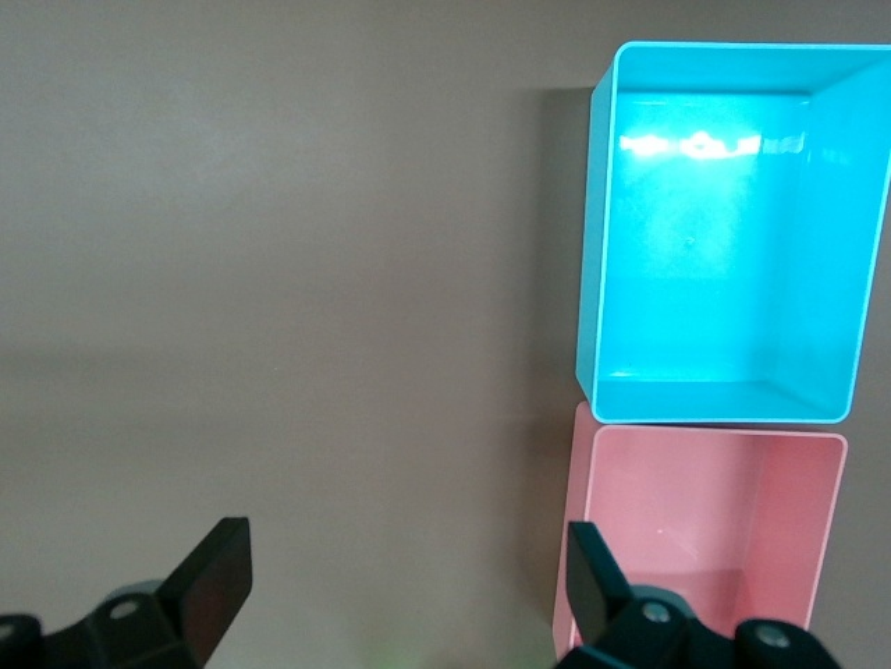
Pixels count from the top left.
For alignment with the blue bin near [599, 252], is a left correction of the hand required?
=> No.
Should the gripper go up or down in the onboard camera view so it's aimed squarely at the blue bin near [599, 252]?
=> Up.
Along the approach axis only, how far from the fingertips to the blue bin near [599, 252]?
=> 320 millimeters.
